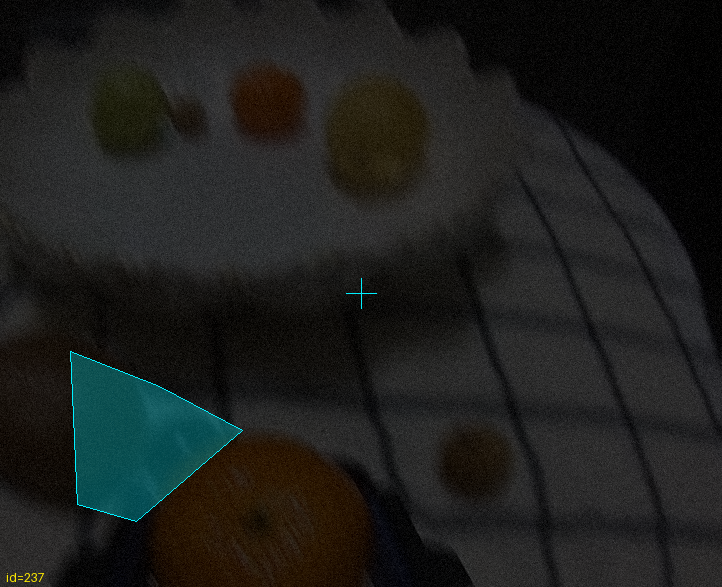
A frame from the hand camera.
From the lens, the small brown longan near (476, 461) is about 7.0 inches away.
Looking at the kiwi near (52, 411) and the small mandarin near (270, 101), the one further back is the small mandarin.
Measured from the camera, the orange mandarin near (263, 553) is 3.4 inches away.
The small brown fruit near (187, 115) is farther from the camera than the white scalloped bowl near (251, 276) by 5.3 inches.
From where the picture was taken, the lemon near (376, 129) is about 10.3 inches away.
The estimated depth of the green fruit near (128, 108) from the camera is 10.8 inches.
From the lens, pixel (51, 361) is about 5.9 inches away.
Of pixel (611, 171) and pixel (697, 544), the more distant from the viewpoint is pixel (611, 171).
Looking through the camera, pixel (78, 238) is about 9.3 inches away.
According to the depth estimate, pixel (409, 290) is 10.1 inches from the camera.
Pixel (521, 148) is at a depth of 8.9 inches.
